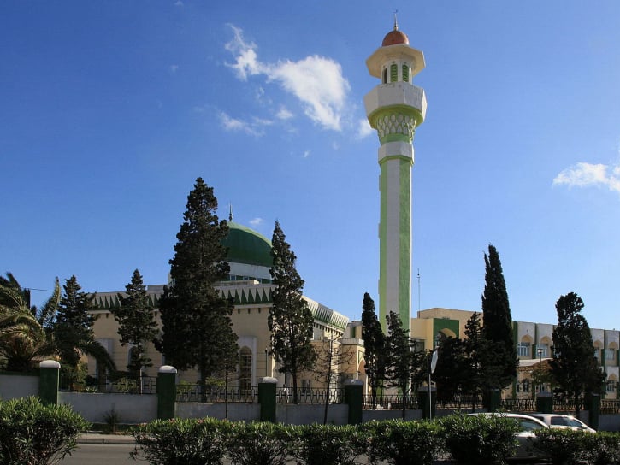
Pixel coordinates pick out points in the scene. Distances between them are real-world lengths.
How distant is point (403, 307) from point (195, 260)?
499 inches

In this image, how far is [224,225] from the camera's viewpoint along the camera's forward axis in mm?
25796

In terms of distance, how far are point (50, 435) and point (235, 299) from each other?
22.6 metres

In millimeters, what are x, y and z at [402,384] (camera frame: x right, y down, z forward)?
(3878, 6372, 26798)

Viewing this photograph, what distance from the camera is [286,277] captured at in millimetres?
26458

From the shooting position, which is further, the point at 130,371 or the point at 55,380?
the point at 130,371

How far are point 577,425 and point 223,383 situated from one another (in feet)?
46.5

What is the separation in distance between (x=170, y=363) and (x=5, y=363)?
594cm

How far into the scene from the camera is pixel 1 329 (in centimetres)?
2032

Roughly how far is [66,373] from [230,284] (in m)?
12.7

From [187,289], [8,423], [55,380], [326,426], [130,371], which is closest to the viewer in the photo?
[8,423]

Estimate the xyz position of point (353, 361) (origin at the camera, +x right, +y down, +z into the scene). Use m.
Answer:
(2.39, 7.09, 35.00)

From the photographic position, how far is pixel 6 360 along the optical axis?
22399 millimetres

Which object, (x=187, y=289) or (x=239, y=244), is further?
(x=239, y=244)

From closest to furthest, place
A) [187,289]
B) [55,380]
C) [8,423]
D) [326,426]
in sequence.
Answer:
[8,423] → [326,426] → [55,380] → [187,289]

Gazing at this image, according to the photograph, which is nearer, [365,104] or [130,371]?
[130,371]

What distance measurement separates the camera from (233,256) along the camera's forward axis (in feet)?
123

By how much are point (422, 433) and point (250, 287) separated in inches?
826

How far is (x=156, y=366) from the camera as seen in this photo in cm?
3213

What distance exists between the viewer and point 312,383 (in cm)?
3247

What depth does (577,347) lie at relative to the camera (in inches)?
1125

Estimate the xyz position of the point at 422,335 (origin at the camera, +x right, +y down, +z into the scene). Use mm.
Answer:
(7764, 7087, 43876)

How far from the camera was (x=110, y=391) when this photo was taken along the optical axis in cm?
2083
